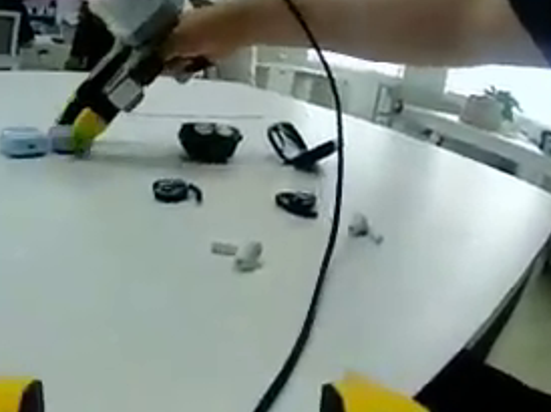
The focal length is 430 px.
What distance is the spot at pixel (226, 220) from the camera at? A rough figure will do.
About 13 inches
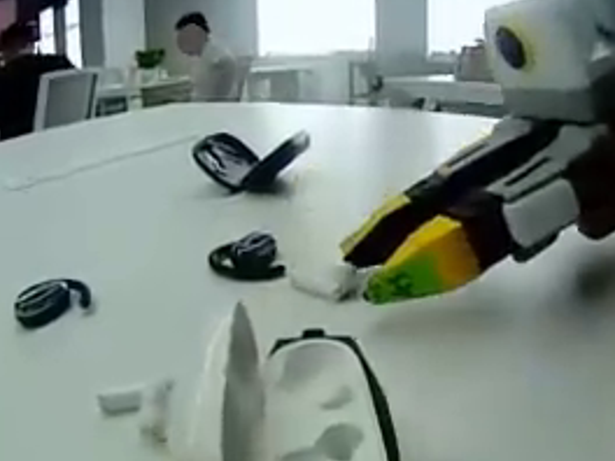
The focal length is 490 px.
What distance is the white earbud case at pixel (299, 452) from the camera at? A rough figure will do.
About 3 inches
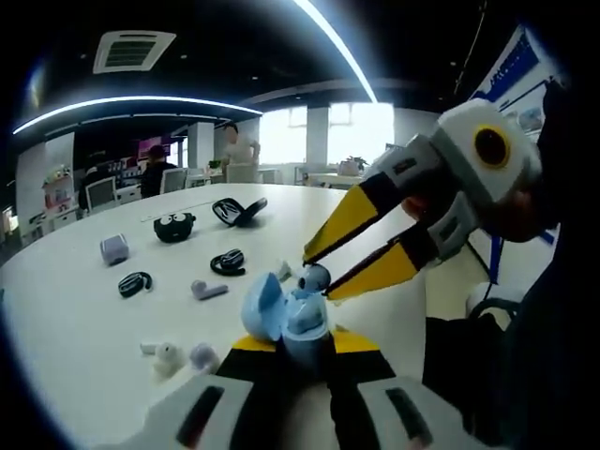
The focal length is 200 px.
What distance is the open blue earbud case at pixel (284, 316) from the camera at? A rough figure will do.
About 3 inches
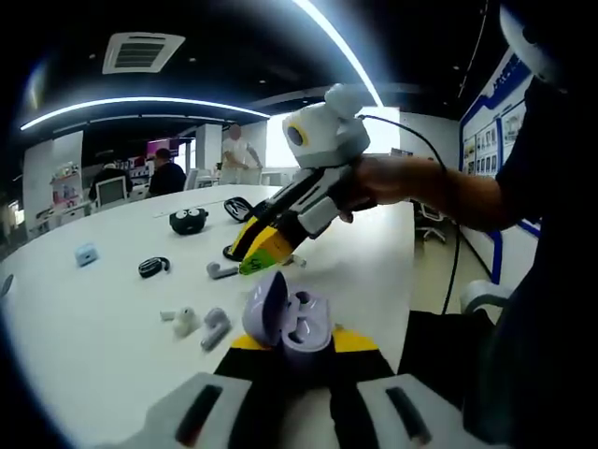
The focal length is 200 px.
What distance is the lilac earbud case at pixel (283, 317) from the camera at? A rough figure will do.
About 3 inches
